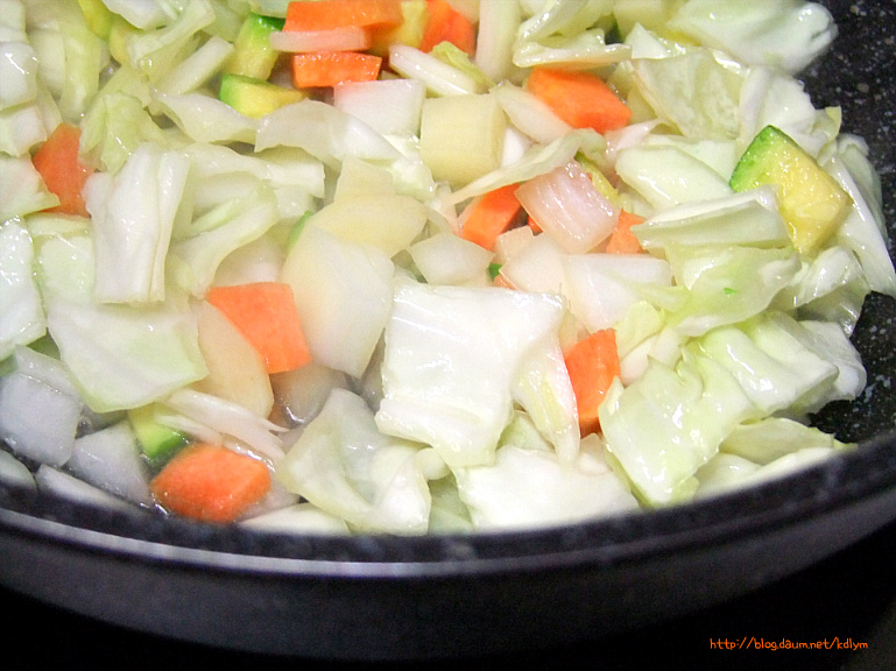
depth from camera for the zucchini piece seen at <794, 188> About 25.3 cm
Not the length, the width: how wide is the diced carrot seen at <210, 482>? About 1.3 cm
Measured side to side, is the diced onion seen at <569, 207> larger than 3 cm? No
Let me know whether the cabbage leaf piece seen at <474, 369> exceeds 5 cm in width. No
Could you work out the distance between the cabbage leaf piece seen at <474, 369> and the diced carrot seen at <210, 482>? About 5.0 cm
